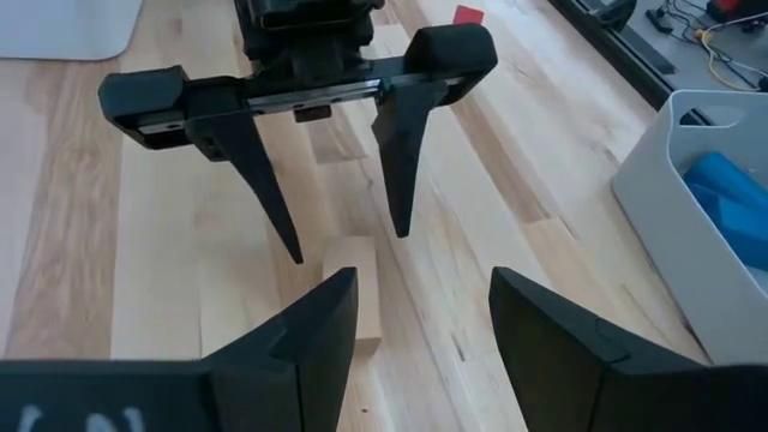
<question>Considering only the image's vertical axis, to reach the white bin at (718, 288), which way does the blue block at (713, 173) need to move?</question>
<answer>Down.</answer>
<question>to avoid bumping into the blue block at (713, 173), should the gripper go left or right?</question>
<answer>Left.</answer>
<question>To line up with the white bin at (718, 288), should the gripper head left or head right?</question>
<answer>Right.</answer>
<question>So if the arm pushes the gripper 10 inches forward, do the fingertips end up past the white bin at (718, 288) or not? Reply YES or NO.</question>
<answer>YES.</answer>
